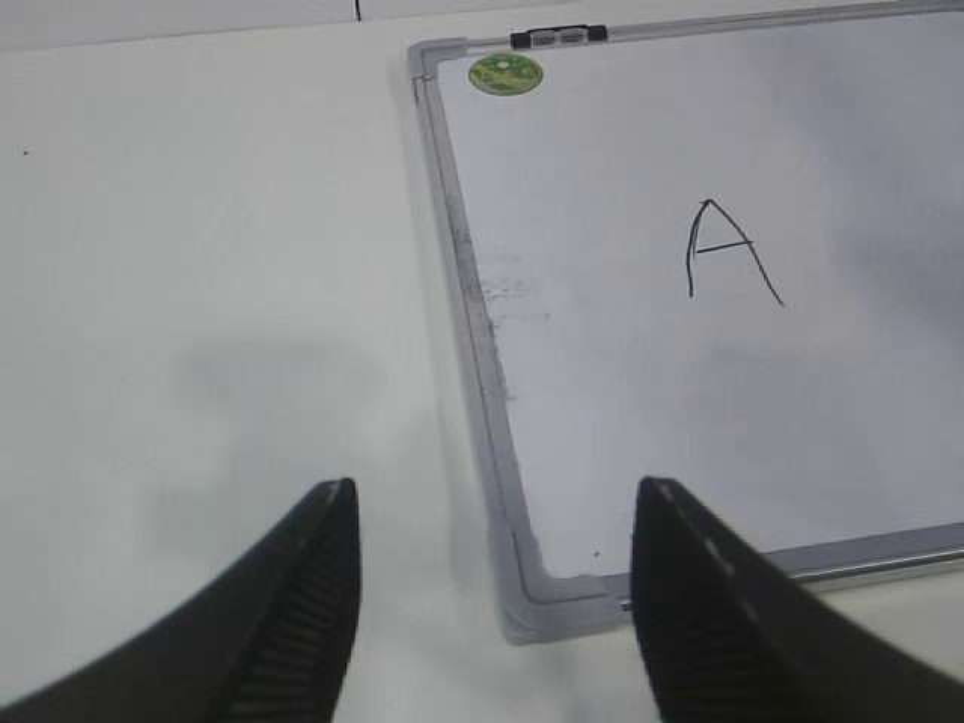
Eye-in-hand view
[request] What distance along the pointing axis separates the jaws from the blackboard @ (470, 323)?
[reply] Approx. 278 millimeters.
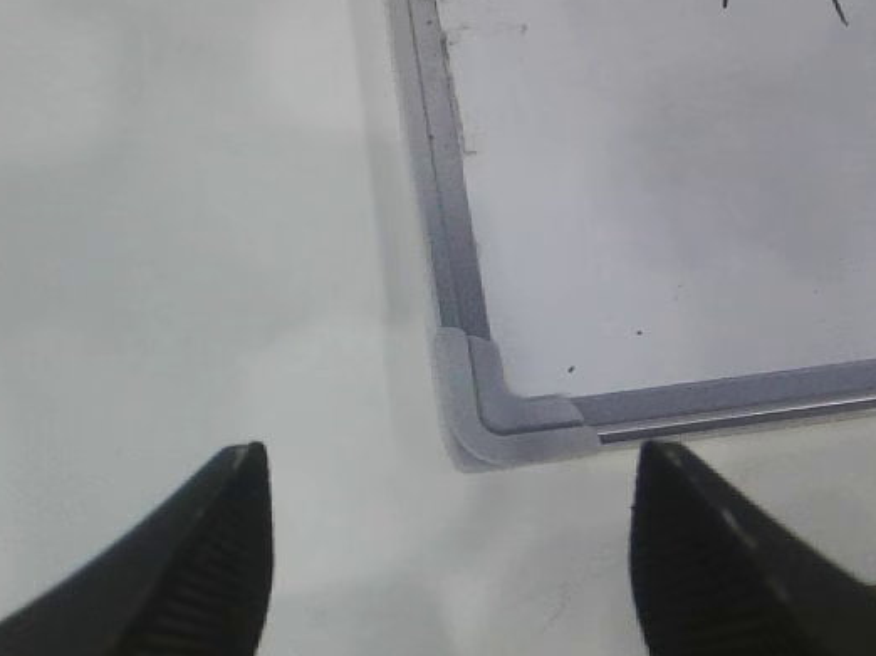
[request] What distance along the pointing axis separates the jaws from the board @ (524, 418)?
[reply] Approx. 137 millimeters.
